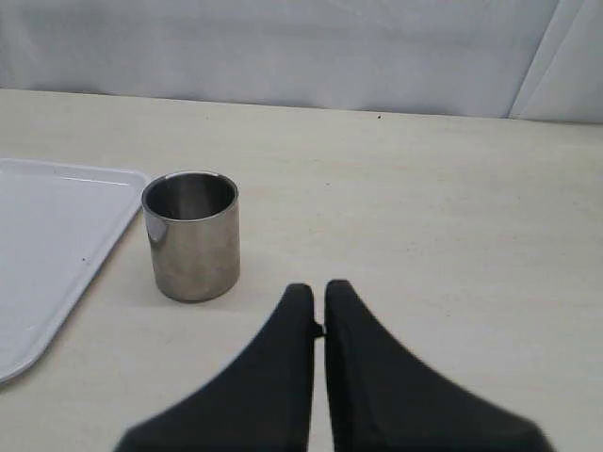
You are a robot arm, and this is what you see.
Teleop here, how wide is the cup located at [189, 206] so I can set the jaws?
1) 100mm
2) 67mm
2
